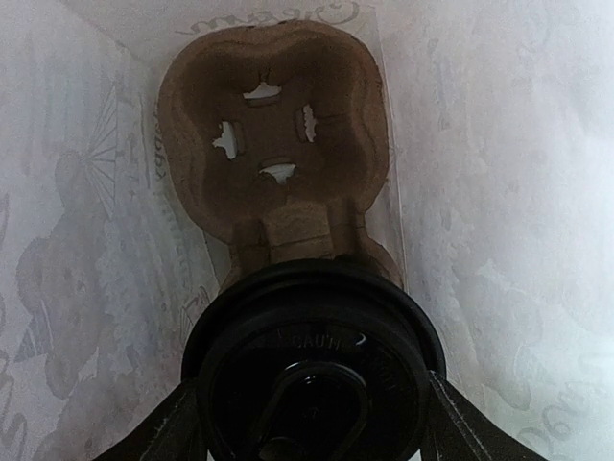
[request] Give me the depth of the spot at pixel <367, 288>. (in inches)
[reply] 3.5
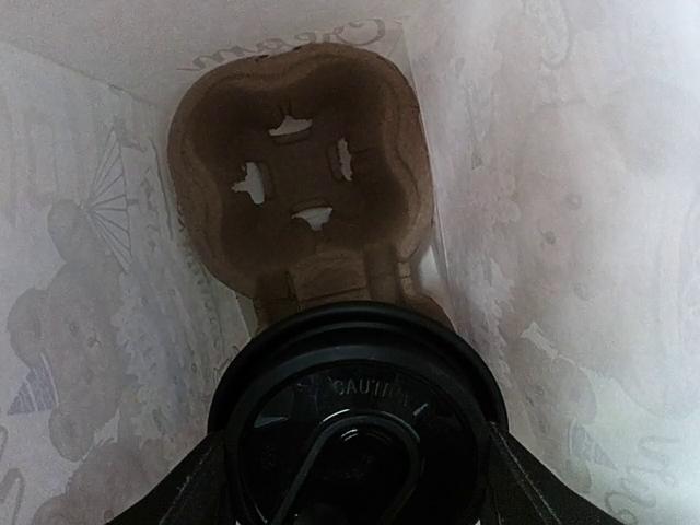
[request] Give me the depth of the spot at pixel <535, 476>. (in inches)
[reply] 2.5
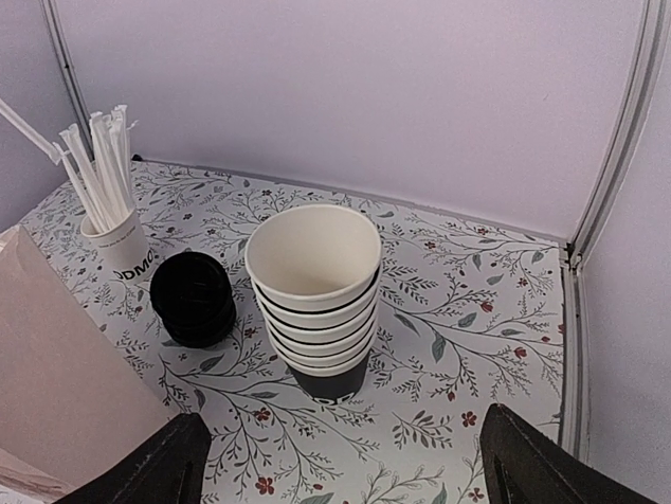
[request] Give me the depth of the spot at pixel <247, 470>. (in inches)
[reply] 11.5
